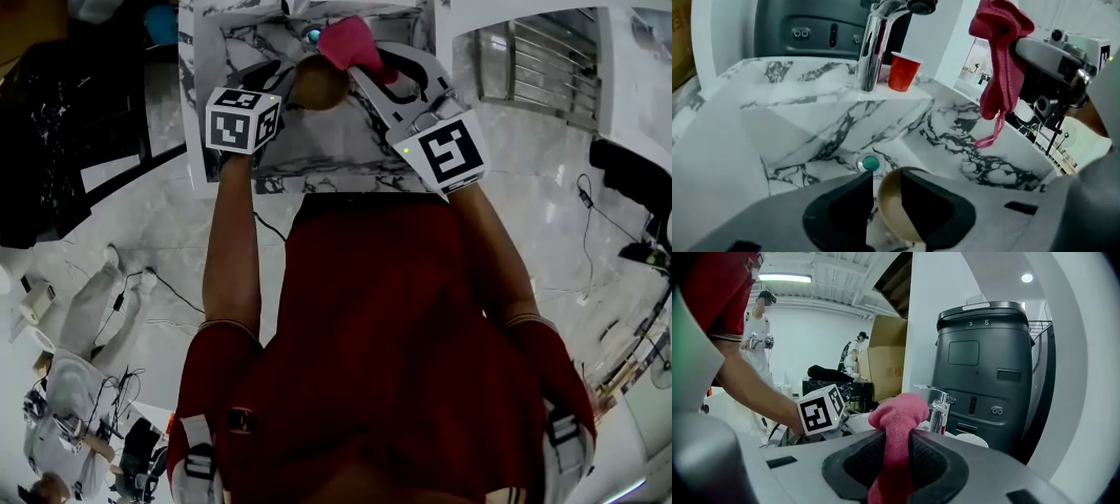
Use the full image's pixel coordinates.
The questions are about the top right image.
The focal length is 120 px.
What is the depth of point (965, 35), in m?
0.39
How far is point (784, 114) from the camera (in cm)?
12.9
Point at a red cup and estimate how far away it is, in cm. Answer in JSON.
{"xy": [903, 75], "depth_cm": 24.5}
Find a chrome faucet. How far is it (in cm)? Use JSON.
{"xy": [881, 30], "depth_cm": 16.6}
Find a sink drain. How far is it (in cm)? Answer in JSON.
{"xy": [869, 164], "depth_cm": 23.8}
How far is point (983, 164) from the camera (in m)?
0.22
